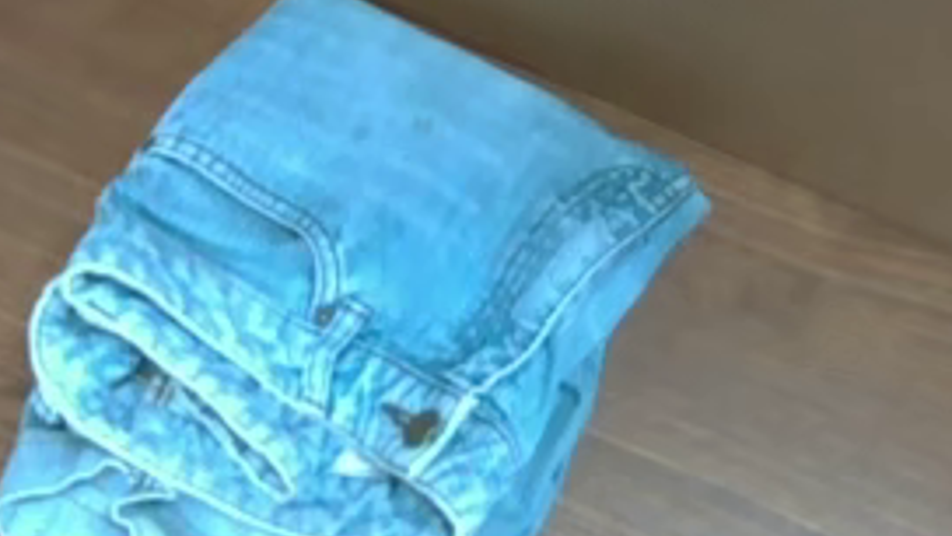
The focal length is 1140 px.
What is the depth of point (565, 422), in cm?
48.0
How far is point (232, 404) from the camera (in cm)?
42.9
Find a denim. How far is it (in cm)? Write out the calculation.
Position in the image: (376, 243)
Edge pixels: (93, 223), (553, 499)
Apparent size = √((553 − 93)² + (499 − 223)²) = 536 px
Physical size ≈ 21.3 cm
Depth = focal length × physical size / apparent size = 1140 × 21.3 / 536 = 45.3 cm
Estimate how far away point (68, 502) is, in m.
0.442
